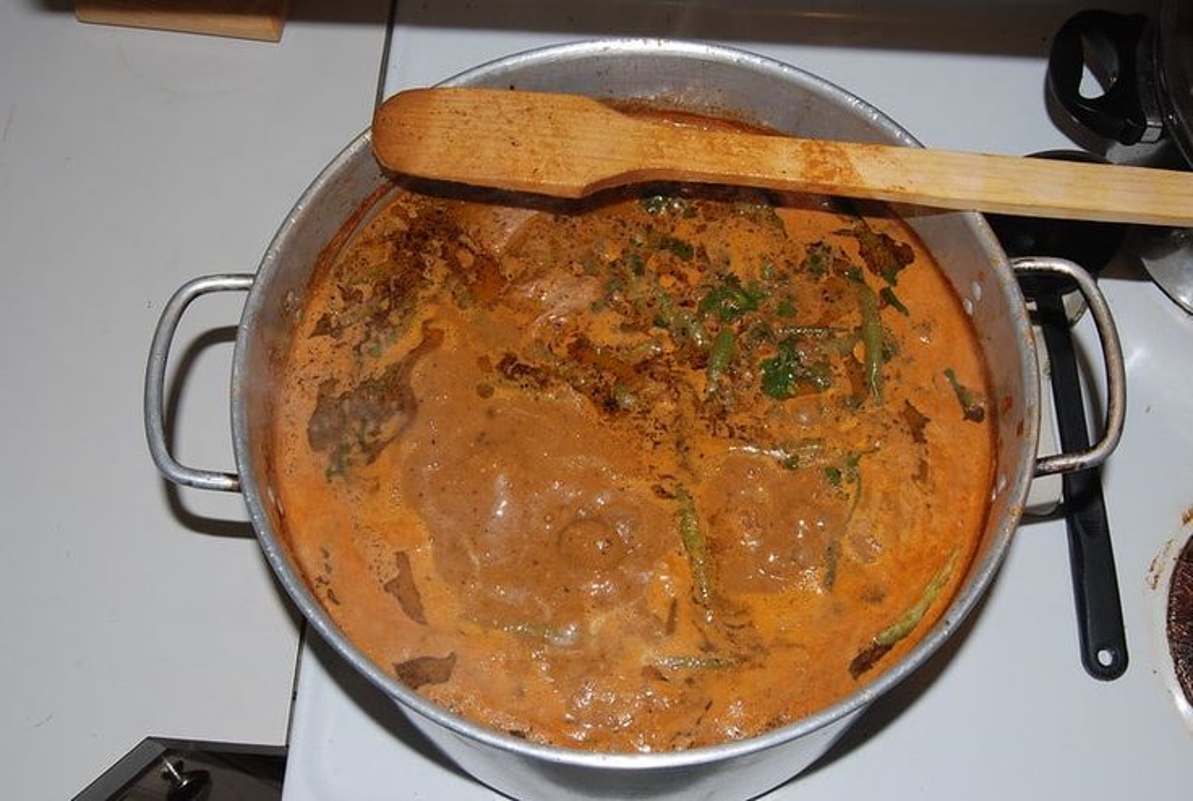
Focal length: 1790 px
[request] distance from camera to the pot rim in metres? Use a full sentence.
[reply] The pot rim appears at a camera distance of 0.771 m.
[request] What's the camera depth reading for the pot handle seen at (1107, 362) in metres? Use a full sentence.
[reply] The photo places the pot handle seen at (1107, 362) at a depth of 0.838 m.
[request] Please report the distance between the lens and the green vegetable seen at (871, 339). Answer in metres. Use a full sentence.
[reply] The camera sees the green vegetable seen at (871, 339) at a depth of 0.917 m.
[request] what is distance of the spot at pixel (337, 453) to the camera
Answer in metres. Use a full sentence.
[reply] Relative to the camera, the spot at pixel (337, 453) sits at a depth of 0.903 m.
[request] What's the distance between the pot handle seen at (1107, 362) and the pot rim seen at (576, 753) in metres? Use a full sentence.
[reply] A straight line from the pot handle seen at (1107, 362) to the pot rim seen at (576, 753) would be 0.307 m long.
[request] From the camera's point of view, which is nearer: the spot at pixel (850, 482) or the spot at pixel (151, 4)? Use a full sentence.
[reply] Of the spot at pixel (850, 482) and the spot at pixel (151, 4), nearest the camera position is the spot at pixel (850, 482).
